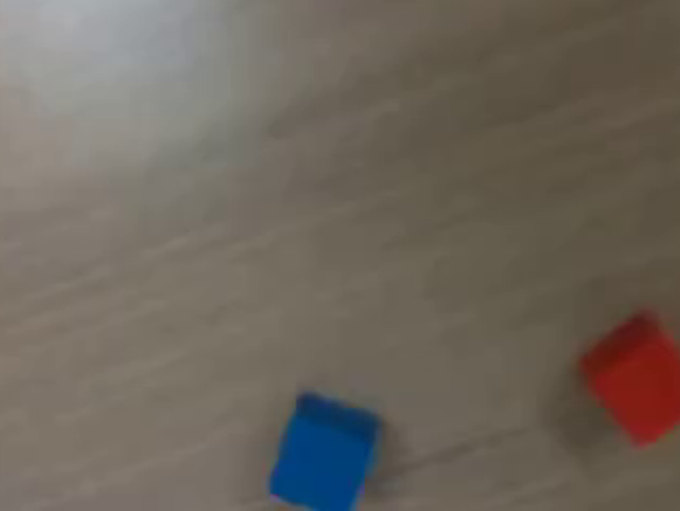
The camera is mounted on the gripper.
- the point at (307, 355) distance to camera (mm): 388
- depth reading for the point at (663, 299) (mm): 378
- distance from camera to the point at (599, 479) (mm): 388
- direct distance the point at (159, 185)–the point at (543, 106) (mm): 113
